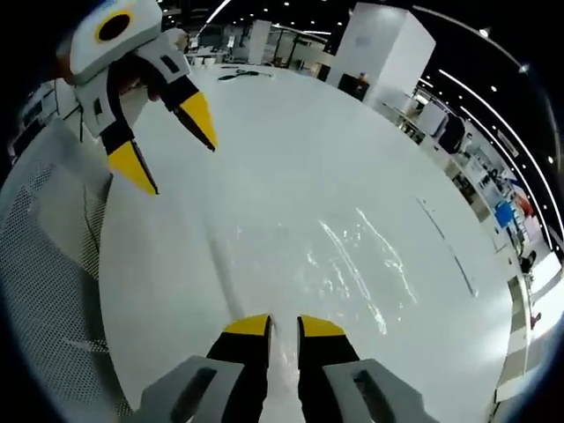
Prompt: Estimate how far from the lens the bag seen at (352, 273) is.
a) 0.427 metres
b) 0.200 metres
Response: b

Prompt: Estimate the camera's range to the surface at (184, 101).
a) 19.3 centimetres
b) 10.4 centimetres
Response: b

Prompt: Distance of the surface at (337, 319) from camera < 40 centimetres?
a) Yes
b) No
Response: a

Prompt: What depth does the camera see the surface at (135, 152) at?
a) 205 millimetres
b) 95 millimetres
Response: b

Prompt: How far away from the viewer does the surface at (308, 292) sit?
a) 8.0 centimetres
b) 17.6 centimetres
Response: b

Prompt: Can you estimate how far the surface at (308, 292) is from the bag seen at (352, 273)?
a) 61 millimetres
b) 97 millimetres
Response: a

